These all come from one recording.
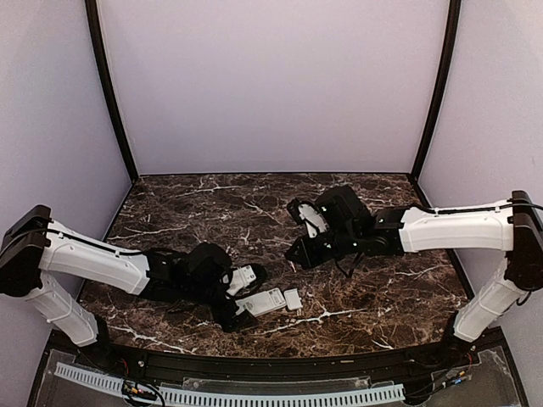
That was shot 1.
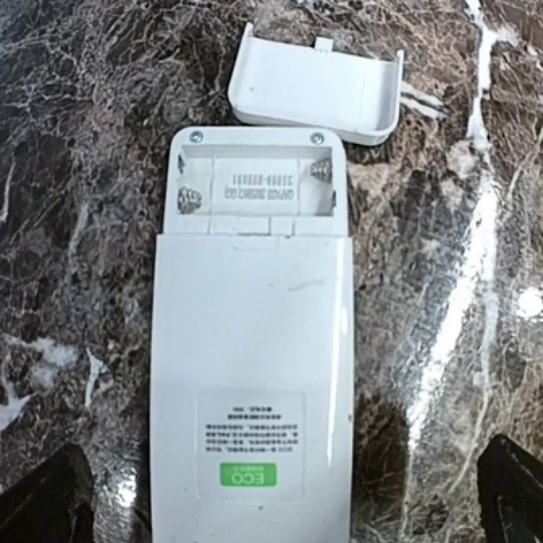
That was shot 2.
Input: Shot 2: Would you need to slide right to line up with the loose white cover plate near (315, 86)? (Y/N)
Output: Y
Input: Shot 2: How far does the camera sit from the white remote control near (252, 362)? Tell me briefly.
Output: Depth: 4.6 inches.
